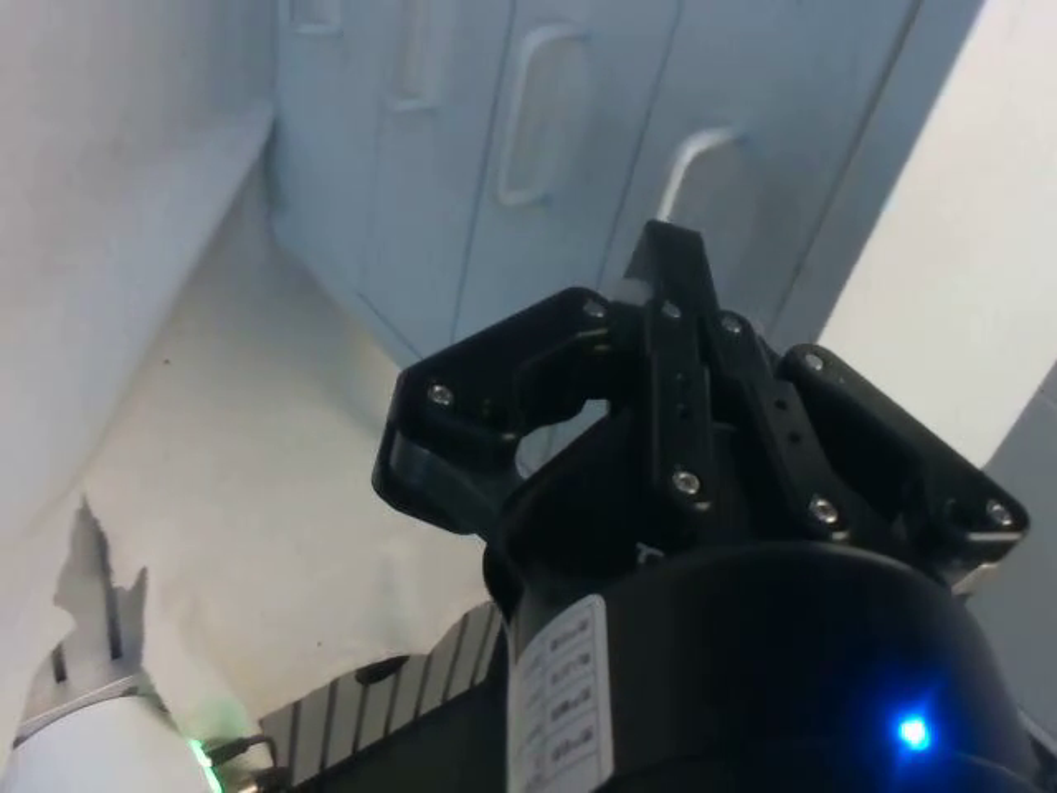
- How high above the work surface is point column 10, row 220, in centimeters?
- 0.0 cm
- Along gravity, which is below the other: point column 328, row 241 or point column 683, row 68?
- Point column 328, row 241
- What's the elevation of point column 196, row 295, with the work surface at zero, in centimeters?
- 0.0 cm
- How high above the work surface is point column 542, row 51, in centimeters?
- 21.2 cm
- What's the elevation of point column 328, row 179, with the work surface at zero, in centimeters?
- 5.7 cm
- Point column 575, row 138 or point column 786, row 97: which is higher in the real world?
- Point column 786, row 97
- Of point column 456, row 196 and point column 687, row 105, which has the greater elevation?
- Point column 687, row 105
